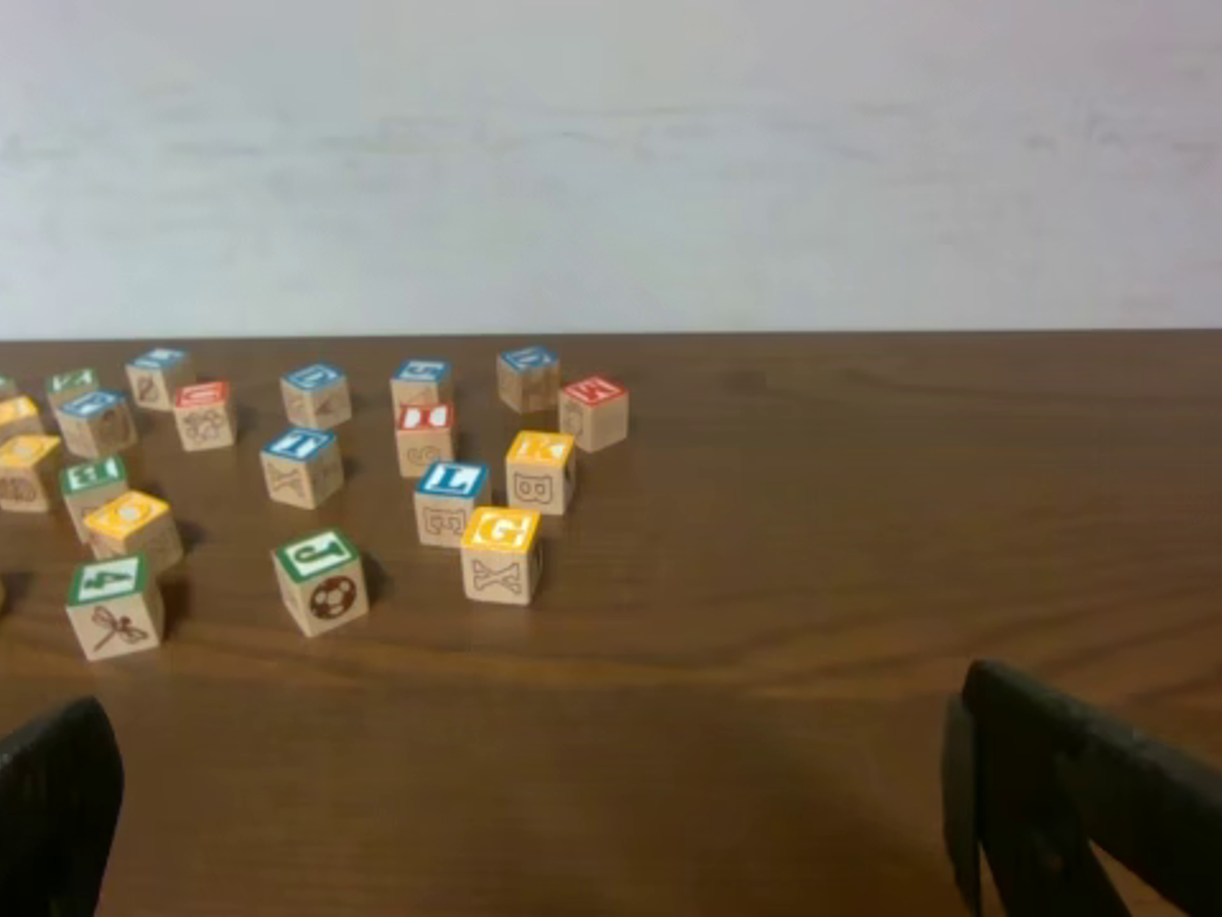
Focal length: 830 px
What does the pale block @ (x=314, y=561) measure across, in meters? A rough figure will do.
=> roughly 0.04 m
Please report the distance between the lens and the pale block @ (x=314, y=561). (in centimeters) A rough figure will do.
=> roughly 35 cm
